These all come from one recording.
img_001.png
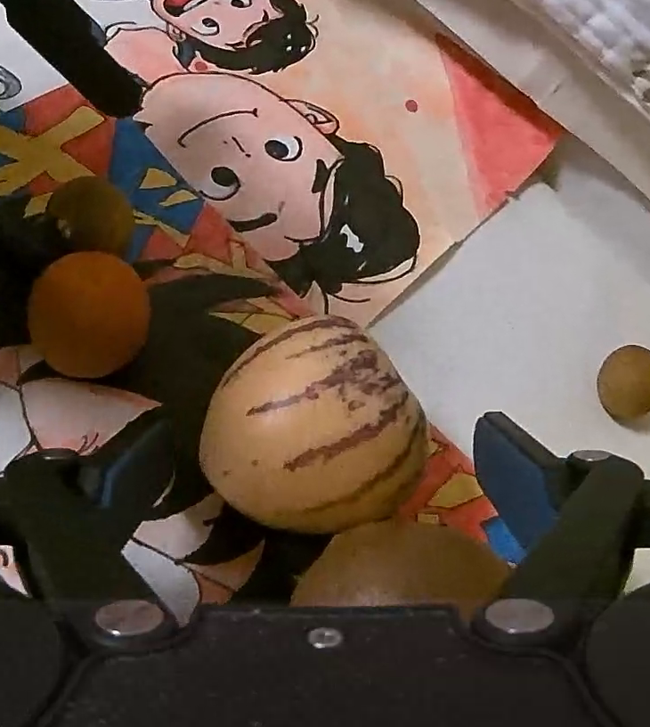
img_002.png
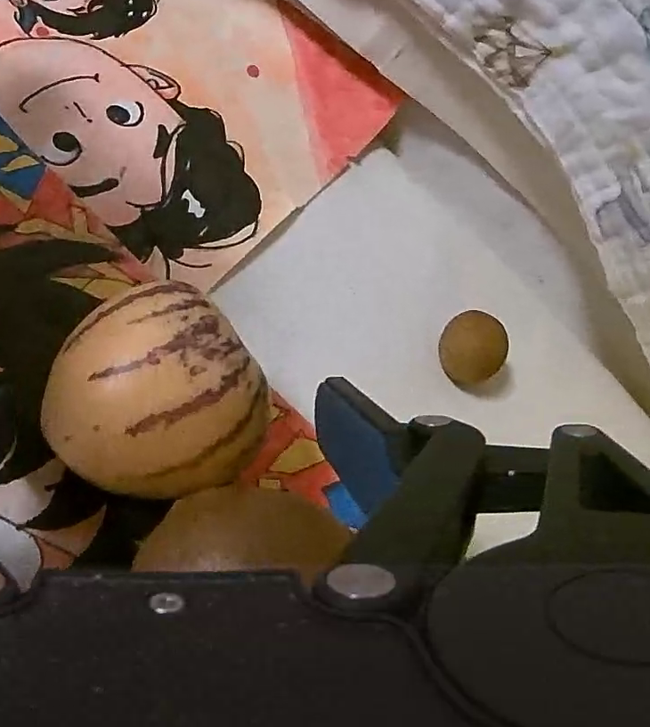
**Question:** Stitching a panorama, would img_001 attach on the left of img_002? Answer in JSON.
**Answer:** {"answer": "yes"}

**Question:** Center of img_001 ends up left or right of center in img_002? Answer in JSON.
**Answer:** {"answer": "left"}

